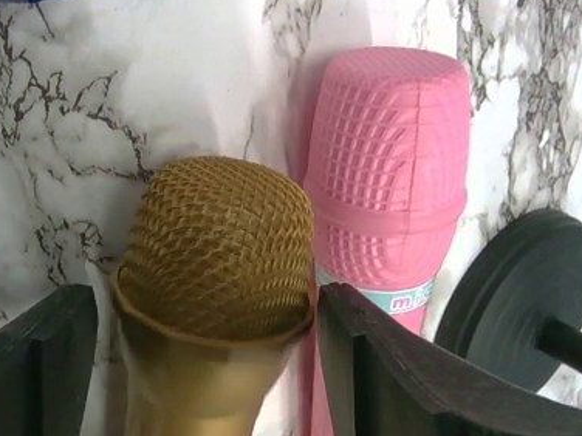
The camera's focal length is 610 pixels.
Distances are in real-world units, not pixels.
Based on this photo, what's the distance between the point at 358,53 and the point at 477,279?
The distance of the point at 358,53 from the point at 477,279 is about 0.140 m.
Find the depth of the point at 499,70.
The point at 499,70 appears at a camera distance of 0.234 m.
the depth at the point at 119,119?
The z-distance from the camera to the point at 119,119 is 0.145 m.
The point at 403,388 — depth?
The picture puts the point at 403,388 at a depth of 0.083 m.
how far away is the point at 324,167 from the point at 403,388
The actual distance between the point at 403,388 and the point at 324,167 is close to 0.082 m.
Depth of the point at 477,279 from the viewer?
The picture puts the point at 477,279 at a depth of 0.269 m.
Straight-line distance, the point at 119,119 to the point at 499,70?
Taking depth into account, the point at 119,119 and the point at 499,70 are 0.151 m apart.
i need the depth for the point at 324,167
The depth of the point at 324,167 is 0.156 m.
